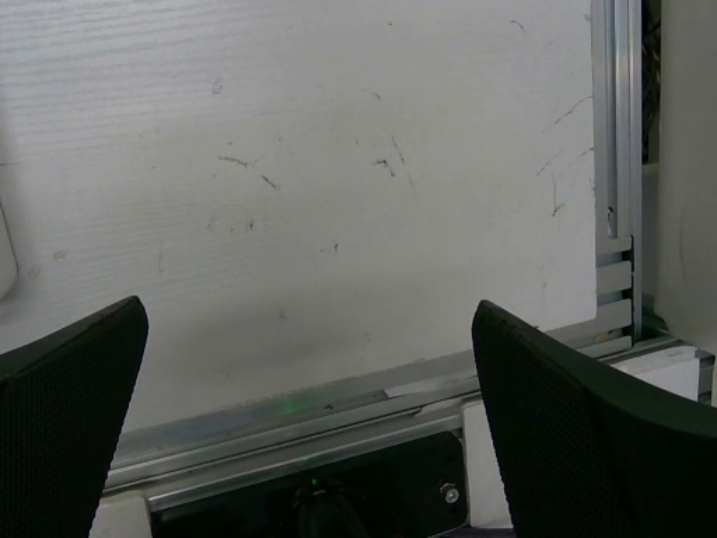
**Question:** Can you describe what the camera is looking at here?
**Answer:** The view looks down on a pale, scuffed tabletop with dark scratches and marks, edged by metal rails along the bottom and right. Two dark gripper fingers reach in from the lower left and lower right, with nothing held between them. Below the table edge there is a black panel with a small green light.

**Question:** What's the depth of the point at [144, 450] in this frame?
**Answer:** That's 31.9cm.

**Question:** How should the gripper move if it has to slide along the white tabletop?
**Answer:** It should move slowly with only light pressure, so it doesn't add more scratches to the surface.

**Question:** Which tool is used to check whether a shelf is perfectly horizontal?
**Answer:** A spirit level

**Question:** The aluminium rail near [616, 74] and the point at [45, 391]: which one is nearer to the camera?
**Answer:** Should be the point at [45, 391].

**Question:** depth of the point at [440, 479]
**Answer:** Depth: 37.4cm.

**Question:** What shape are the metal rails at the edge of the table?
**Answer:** They are long and straight, with grooves running along their length.

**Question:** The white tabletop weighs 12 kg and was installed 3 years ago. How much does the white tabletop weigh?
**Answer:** 12 kg

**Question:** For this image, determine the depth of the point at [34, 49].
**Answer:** 25.1cm.

